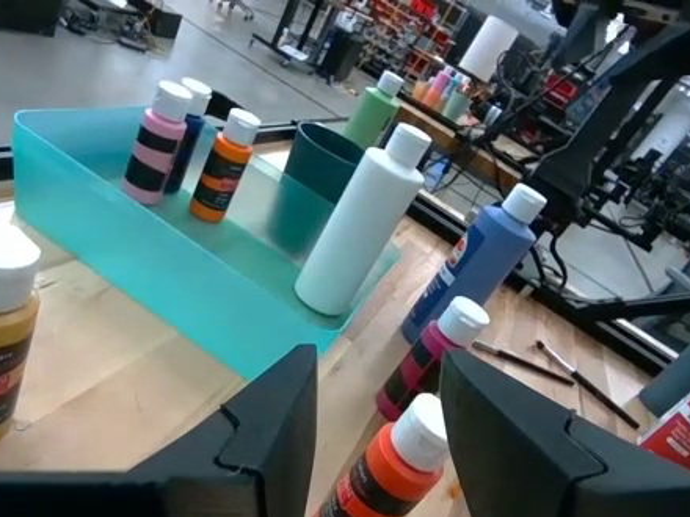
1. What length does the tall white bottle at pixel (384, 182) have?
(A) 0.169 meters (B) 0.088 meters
(A) 0.169 meters
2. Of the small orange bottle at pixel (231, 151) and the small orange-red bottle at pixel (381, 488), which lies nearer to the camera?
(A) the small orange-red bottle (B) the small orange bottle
(A) the small orange-red bottle
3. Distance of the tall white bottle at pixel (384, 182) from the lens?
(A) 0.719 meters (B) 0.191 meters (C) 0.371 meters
(C) 0.371 meters
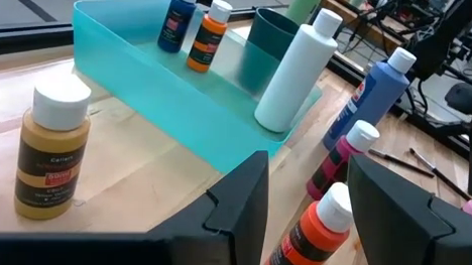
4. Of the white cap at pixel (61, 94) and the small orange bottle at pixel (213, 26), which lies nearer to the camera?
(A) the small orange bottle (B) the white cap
(B) the white cap
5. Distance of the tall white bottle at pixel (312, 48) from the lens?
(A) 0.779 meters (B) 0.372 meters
(B) 0.372 meters
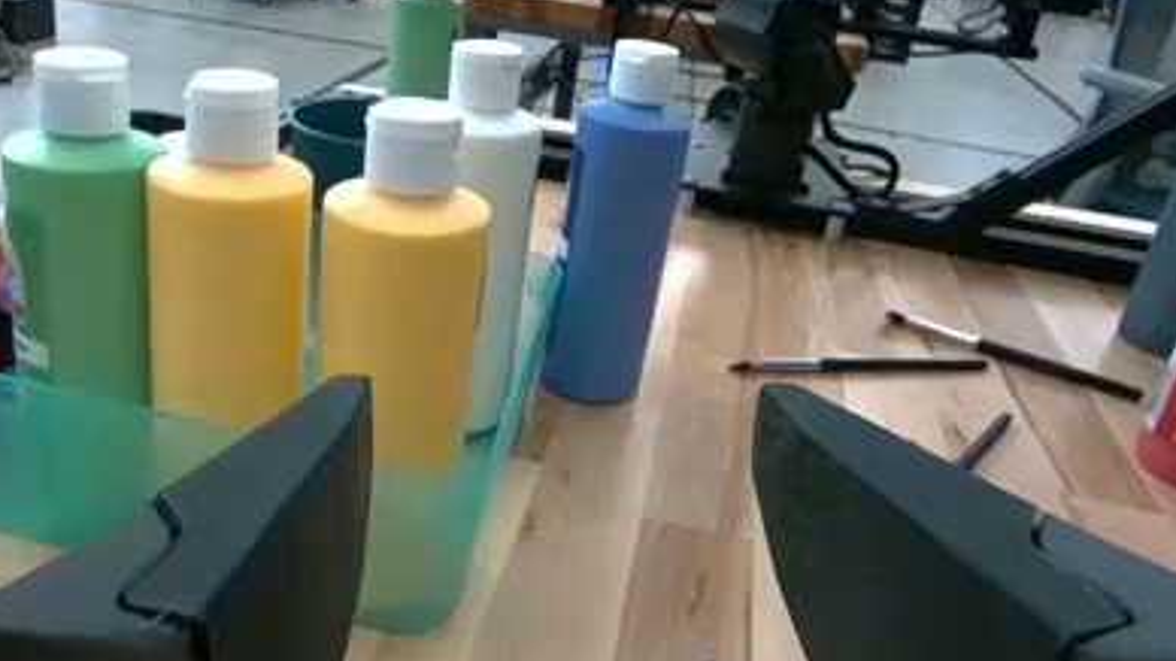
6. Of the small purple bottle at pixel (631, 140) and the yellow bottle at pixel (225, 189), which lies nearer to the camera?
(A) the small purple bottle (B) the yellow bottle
(B) the yellow bottle
